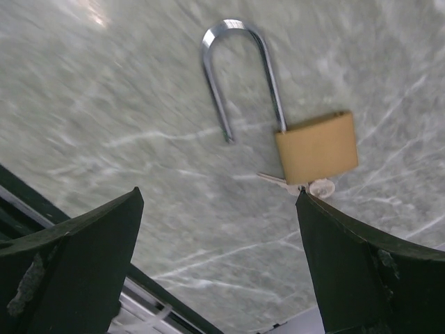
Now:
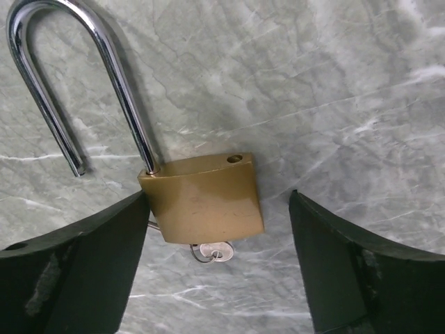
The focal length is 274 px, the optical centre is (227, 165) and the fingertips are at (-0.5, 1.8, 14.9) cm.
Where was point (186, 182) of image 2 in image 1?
[308, 134]
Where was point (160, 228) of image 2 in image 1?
[282, 176]
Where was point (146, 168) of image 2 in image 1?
[278, 128]
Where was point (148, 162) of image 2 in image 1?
[280, 124]
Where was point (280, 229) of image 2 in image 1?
[363, 168]
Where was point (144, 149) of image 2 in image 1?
[278, 115]
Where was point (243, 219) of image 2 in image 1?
[345, 156]
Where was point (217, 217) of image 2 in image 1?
[328, 157]
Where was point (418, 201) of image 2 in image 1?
out of view
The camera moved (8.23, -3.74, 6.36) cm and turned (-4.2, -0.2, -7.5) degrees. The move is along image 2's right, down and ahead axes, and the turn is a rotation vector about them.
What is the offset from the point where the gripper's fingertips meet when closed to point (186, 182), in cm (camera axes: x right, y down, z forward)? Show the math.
Match in image 1: (308, 134)
Lens distortion: small
Without the rotation = (308, 134) rotated by (4.2, 0.2, 7.5) degrees = (315, 125)
Parallax in x = 315 - 186 = 129 px
Pixels from centre = 315 - 227 = 88 px
Depth = (focal length * move right - pixels from centre * move ahead) / parallax = (274 * 8.23 - 88 * 6.36) / 129 = (2255.02 - 559.68) / 129 = 1695.34 / 129 = 13.1 cm
Right of the camera = (x - centre x) * depth / focal length = (186 - 227) * 13.1 / 274 = -2.0 cm
Down from the camera = (y - centre y) * depth / focal length = (182 - 165) * 13.1 / 274 = 0.8 cm
Offset = (right, down, depth) - fingertips = (-2.0, 0.8, 13.1) - (-0.5, 1.8, 14.9) = (-1.5, -1.0, -1.8) cm
Between the fingers? no
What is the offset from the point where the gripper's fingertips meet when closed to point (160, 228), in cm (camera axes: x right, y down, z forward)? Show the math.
Match in image 1: (282, 176)
Lens distortion: small
Without the rotation = (282, 176) rotated by (4.2, 0.2, 7.5) degrees = (282, 163)
Parallax in x = 282 - 160 = 122 px
Pixels from centre = 282 - 227 = 55 px
Depth = (focal length * move right - pixels from centre * move ahead) / parallax = (274 * 8.23 - 55 * 6.36) / 122 = (2255.02 - 349.8) / 122 = 1905.22 / 122 = 15.6 cm
Right of the camera = (x - centre x) * depth / focal length = (160 - 227) * 15.6 / 274 = -3.8 cm
Down from the camera = (y - centre y) * depth / focal length = (228 - 165) * 15.6 / 274 = 3.6 cm
Offset = (right, down, depth) - fingertips = (-3.8, 3.6, 15.6) - (-0.5, 1.8, 14.9) = (-3.3, 1.8, 0.7) cm
Between the fingers? maybe
